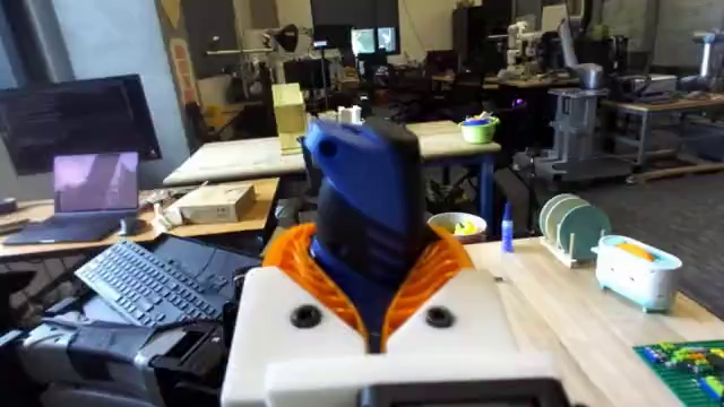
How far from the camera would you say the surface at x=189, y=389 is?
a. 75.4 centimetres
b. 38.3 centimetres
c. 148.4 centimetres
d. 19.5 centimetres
b
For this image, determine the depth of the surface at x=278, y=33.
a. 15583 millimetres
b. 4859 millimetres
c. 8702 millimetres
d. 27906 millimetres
b
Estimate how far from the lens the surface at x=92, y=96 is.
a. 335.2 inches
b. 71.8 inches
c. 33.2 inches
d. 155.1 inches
b
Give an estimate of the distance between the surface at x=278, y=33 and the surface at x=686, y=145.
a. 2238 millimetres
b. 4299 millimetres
b
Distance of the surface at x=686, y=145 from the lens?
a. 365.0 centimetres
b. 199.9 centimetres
a
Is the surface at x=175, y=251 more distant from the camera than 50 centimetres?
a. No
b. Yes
b
